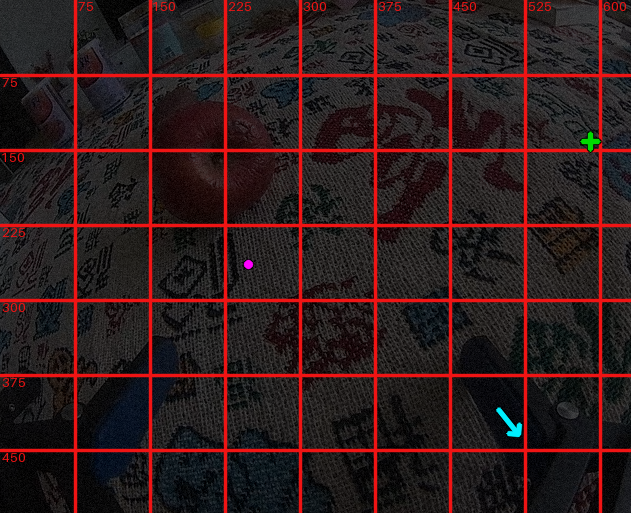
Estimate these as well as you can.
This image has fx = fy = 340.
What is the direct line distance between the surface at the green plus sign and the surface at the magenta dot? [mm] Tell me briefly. About 214 millimetres apart.
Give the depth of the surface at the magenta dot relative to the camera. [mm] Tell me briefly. 162 millimetres.
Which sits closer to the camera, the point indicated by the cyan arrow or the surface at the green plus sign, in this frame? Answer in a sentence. The point indicated by the cyan arrow is closer.
